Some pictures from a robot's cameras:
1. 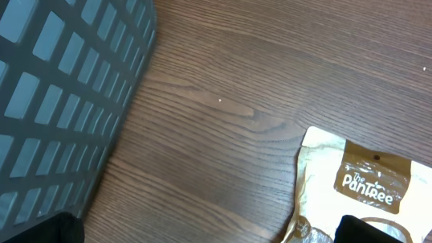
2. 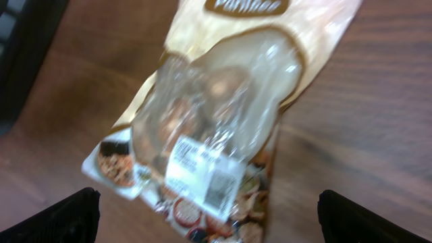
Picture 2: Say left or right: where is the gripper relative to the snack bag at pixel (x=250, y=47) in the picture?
left
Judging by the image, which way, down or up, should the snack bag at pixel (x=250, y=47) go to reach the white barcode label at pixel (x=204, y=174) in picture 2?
down
